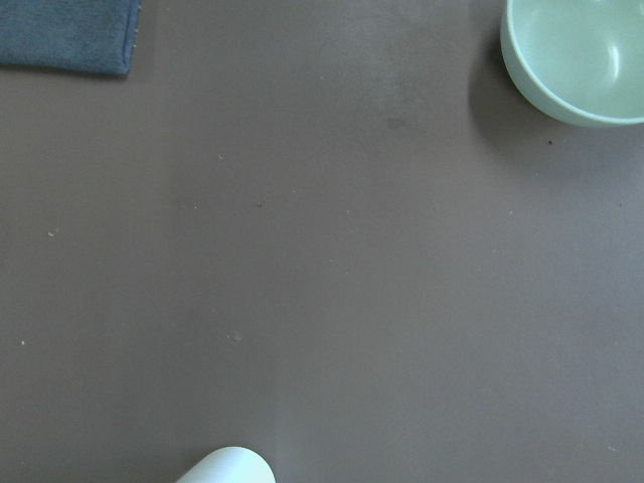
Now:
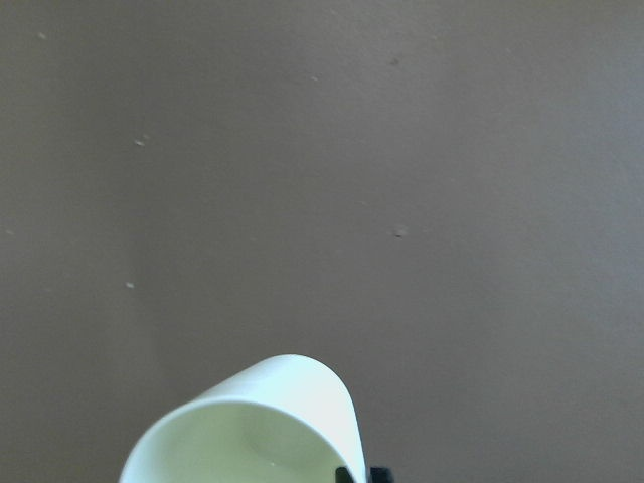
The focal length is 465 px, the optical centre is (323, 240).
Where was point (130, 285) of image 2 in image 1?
[24, 343]
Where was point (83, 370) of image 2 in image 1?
out of view
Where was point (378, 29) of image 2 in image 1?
[250, 176]
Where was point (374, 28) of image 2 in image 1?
[247, 175]
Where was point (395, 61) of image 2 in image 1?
[258, 204]
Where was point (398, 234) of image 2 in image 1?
[234, 339]
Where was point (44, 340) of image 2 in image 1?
out of view
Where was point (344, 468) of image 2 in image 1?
out of view
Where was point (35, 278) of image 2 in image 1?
out of view
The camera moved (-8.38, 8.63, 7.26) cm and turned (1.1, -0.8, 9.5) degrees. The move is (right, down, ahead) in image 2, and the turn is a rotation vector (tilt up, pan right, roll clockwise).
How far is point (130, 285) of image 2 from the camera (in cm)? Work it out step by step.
Match in image 1: (24, 343)
Lens distortion: small
Corrected for the turn = (24, 343) rotated by (-1.1, 0.8, -9.5) degrees = (53, 399)
Shift in y = 399 - 285 = 114 px
Pixels from centre = 399 - 240 = 159 px
Depth = (focal length * move down - pixels from centre * move ahead) / shift = (465 * 8.63 - 159 * 7.26) / 114 = (4012.95 - 1154.34) / 114 = 2858.61 / 114 = 25.1 cm
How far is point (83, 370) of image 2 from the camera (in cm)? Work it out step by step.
Match in image 1: out of view, so can't triangulate
Depth by eye: about 24.5 cm
